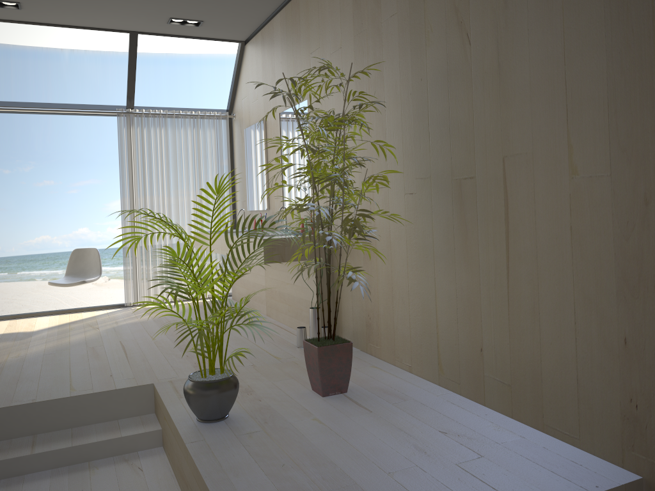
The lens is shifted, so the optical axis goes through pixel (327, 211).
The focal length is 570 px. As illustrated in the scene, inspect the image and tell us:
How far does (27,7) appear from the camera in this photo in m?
4.76

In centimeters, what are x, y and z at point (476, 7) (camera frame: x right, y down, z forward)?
(70, -95, 264)

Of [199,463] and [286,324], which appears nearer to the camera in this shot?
[199,463]

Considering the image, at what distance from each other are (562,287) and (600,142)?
1.91 ft

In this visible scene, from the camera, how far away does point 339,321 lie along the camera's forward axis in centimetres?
413

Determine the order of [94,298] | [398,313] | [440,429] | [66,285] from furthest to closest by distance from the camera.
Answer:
[94,298] → [66,285] → [398,313] → [440,429]

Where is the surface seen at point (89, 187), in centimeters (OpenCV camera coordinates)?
(-646, -65, 1536)

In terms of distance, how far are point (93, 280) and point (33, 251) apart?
10.9 metres

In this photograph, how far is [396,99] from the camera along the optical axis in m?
3.30

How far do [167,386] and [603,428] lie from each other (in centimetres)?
223

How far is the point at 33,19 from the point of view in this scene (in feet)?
16.5

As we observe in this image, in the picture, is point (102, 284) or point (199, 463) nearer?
point (199, 463)

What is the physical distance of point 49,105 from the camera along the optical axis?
5.76 m

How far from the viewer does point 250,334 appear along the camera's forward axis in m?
4.46

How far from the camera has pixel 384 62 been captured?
3.41 metres

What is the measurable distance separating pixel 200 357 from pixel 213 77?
13532mm

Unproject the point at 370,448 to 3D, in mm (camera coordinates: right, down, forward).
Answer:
(173, 951, 2272)

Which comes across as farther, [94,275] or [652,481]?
[94,275]

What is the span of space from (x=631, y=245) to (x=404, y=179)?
1465 millimetres

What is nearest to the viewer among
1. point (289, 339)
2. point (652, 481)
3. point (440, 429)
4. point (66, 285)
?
point (652, 481)

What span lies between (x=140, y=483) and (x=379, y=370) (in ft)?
4.65

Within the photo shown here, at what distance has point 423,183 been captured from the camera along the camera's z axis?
121 inches

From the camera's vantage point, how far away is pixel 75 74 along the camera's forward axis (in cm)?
1526
